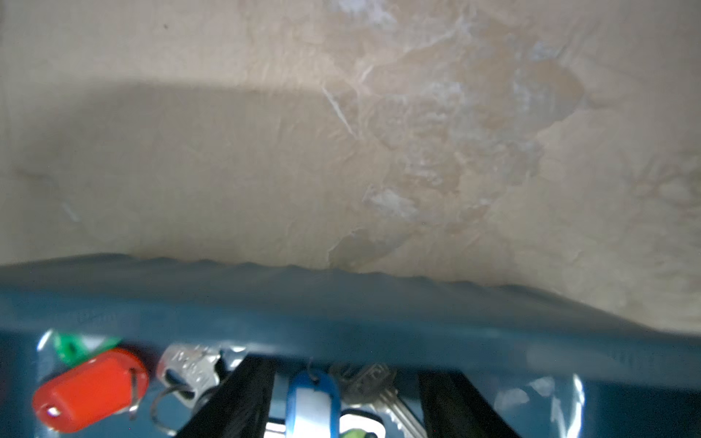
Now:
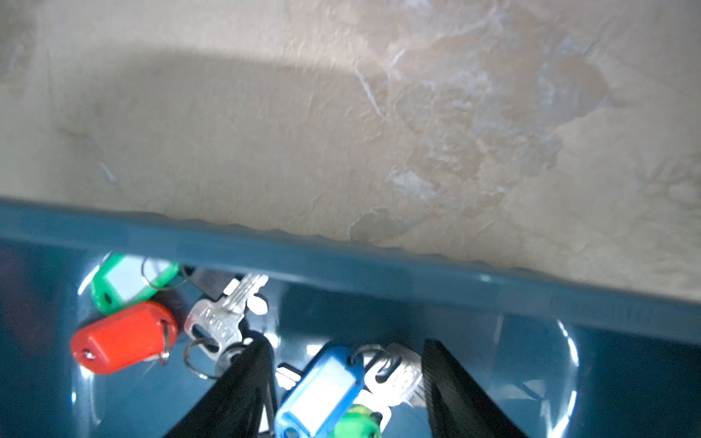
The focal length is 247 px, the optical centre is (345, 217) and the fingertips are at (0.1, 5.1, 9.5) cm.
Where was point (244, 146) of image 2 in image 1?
[212, 175]
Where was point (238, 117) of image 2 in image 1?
[204, 146]
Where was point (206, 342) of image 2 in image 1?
[180, 388]
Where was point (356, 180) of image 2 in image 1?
[331, 202]
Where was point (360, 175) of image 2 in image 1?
[335, 197]
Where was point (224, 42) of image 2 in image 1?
[186, 70]
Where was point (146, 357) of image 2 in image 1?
[114, 411]
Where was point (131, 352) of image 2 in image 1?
[98, 406]
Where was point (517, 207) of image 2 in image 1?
[503, 219]
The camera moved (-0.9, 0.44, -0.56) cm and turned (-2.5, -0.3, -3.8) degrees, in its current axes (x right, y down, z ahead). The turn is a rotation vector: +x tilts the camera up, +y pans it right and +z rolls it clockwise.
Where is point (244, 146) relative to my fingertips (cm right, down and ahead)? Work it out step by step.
Match in image 1: (212, 175)
Lens distortion: small
Without the rotation = (212, 175) rotated by (2.5, 0.3, 3.8) degrees = (216, 155)
Shift in x = 216 - 244 = -28 px
Pixels from centre = 216 - 345 = -129 px
Depth = (focal length · move right - pixels from centre · move ahead) / shift = (247 · (-0.9) - (-129) · (-0.56)) / (-28) = (-222.3 - 72.24) / (-28) = -294.54 / (-28) = 10.5 cm
Right of the camera ≈ -4.3 cm
Down from the camera ≈ -2.8 cm
From the fingertips = (right, down, depth) - fingertips = (-4.3, -2.8, 10.5) - (0.1, 5.1, 9.5) = (-4.4, -7.9, 1.0) cm
Between the fingers? no
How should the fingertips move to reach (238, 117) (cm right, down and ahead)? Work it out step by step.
Match in image 1: (204, 146)
Lens distortion: small
Without the rotation = (204, 146) rotated by (2.5, 0.3, 3.8) degrees = (209, 125)
Shift in x = 209 - 238 = -29 px
Pixels from centre = 209 - 345 = -136 px
Depth = (focal length · move right - pixels from centre · move ahead) / shift = (247 · (-0.9) - (-136) · (-0.56)) / (-29) = (-222.3 - 76.16) / (-29) = -298.46 / (-29) = 10.3 cm
Right of the camera ≈ -4.5 cm
Down from the camera ≈ -3.9 cm
From the fingertips = (right, down, depth) - fingertips = (-4.5, -3.9, 10.3) - (0.1, 5.1, 9.5) = (-4.6, -9.0, 0.8) cm
Between the fingers? no
